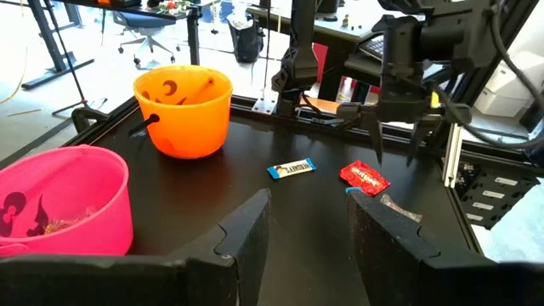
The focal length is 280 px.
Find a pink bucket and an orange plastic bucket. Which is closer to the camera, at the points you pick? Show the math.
Pink bucket: at (65, 183), depth: about 37.4 cm
Orange plastic bucket: at (182, 93), depth: about 58.3 cm
Compare the depths: 37.4 < 58.3
Closer: pink bucket
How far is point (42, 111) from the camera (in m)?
2.069
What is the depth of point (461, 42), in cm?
30.7
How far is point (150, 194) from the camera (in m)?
0.461
